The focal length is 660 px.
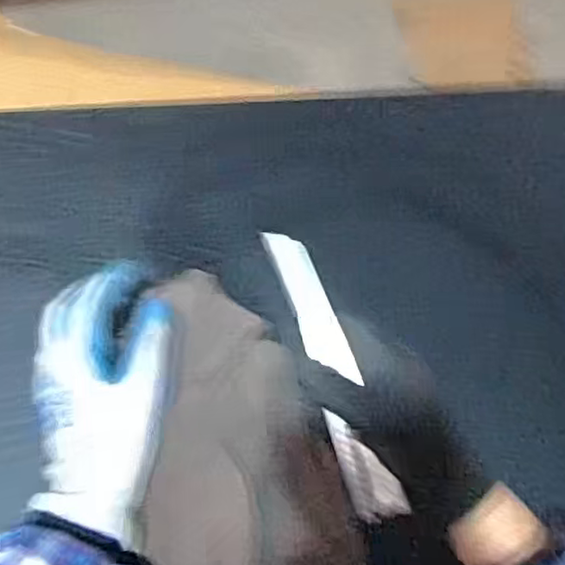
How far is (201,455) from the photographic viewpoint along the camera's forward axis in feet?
1.432

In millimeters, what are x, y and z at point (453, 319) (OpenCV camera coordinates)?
(262, 56, 1032)

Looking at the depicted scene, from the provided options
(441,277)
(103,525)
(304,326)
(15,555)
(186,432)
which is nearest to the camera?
(15,555)

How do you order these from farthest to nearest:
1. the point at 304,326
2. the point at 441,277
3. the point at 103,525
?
the point at 441,277 > the point at 304,326 > the point at 103,525

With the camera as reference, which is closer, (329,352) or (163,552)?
(163,552)

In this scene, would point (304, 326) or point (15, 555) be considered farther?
point (304, 326)

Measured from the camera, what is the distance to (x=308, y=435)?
1.568ft

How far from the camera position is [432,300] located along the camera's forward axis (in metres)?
0.984

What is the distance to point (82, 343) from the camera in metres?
0.406

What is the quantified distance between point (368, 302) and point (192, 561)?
0.522m

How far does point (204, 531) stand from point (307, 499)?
0.247ft

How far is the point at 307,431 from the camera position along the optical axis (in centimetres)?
47.9

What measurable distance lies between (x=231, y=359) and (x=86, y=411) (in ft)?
0.364

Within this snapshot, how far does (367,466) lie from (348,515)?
36mm

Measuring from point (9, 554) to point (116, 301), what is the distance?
6.29 inches

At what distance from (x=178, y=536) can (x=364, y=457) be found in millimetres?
134

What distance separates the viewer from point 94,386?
1.299 ft

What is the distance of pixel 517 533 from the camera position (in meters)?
0.412

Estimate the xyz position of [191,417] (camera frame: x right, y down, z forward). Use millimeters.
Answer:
(-61, 89, 440)

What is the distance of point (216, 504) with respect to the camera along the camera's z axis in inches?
17.02

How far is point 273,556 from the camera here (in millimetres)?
440

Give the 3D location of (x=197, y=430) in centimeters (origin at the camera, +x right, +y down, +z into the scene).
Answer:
(-5.6, 9.7, 43.9)
